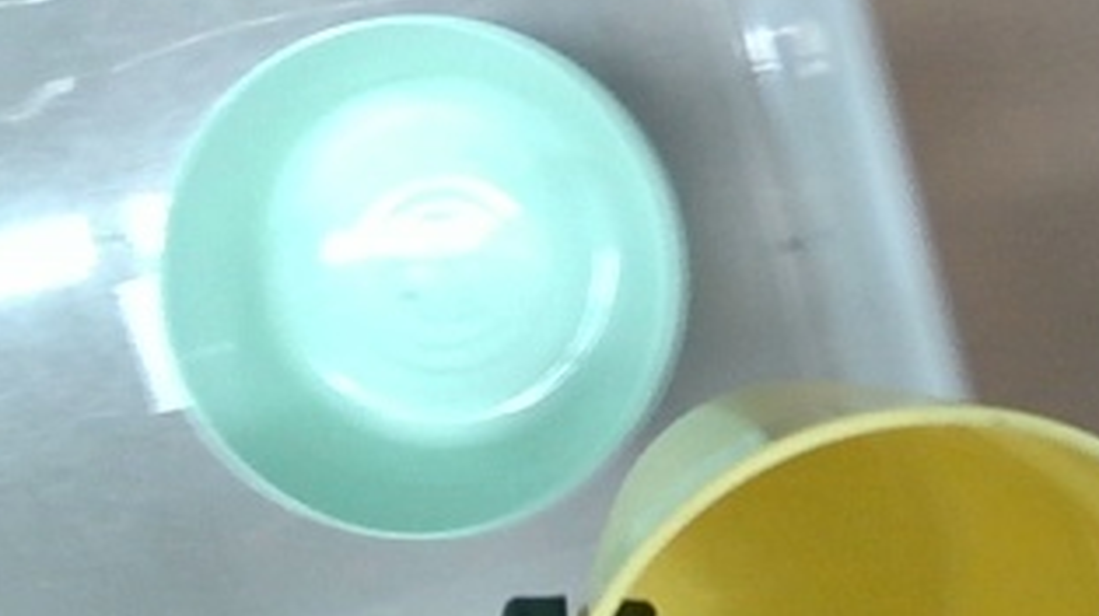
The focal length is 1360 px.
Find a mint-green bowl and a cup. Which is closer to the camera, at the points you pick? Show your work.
Mint-green bowl: pixel (425, 246), depth ≈ 35.3 cm
Cup: pixel (953, 603), depth ≈ 20.7 cm
Compare the depths: 20.7 < 35.3
Closer to the camera: cup
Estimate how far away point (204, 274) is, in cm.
33.2
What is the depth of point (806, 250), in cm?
35.4
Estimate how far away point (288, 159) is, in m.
0.352
